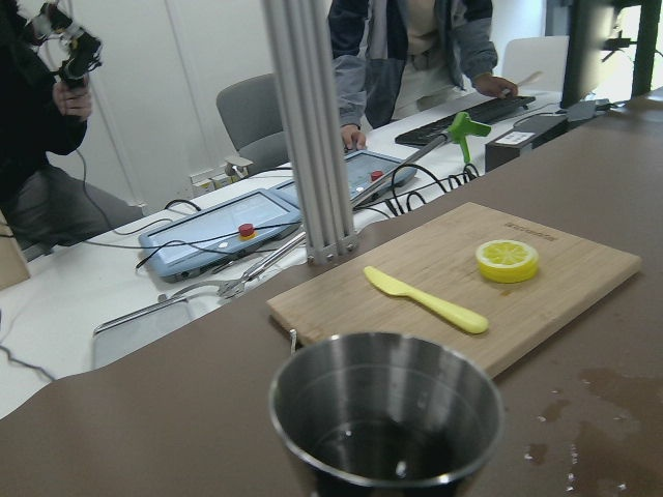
When you look at this picture and think about how far things are from the camera, which would you say is nearer, the spot at (405,326) or the spot at (111,133)?
Answer:
The spot at (405,326) is nearer the lens.
When you look at this picture and think about how far things are from the camera, which would you say is nearer, the spot at (107,279) or the spot at (23,151)?
Answer:
The spot at (107,279) is nearer the lens.
